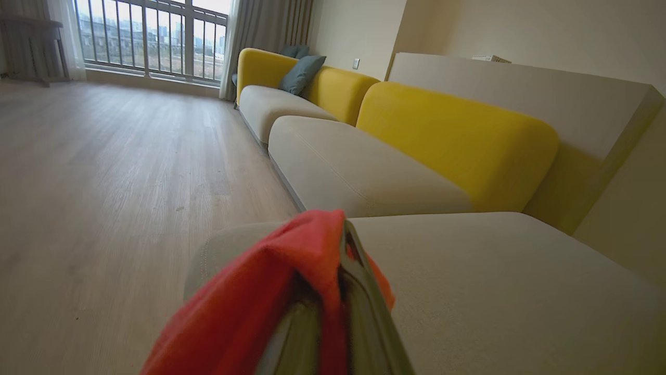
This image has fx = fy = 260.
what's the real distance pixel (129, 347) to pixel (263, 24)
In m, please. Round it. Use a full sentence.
The distance from pixel (129, 347) to pixel (263, 24) is 3.56 m.

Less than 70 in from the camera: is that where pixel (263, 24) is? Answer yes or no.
no

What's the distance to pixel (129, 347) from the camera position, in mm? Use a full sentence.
The distance from the camera to pixel (129, 347) is 569 mm.

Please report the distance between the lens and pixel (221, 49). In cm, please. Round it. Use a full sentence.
The camera sees pixel (221, 49) at a depth of 338 cm.

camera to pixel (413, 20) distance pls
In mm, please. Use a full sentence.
From the viewpoint of this photo, pixel (413, 20) is 2005 mm away.

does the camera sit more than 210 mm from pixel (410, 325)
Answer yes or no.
yes

